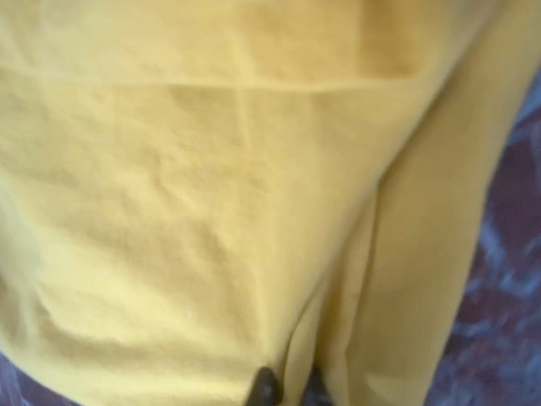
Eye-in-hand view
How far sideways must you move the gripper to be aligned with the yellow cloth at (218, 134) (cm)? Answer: 1.7 centimeters to the left.
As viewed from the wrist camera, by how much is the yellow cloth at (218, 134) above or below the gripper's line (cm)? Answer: 7.0 centimeters up.
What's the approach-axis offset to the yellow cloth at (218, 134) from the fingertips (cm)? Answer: Roughly 1.9 centimeters.
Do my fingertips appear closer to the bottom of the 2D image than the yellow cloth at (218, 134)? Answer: Yes.
